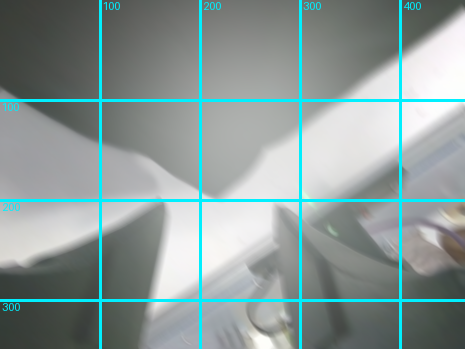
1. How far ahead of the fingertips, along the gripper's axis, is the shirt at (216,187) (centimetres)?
1.7 cm.
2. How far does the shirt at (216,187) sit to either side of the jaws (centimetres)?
0.3 cm left.
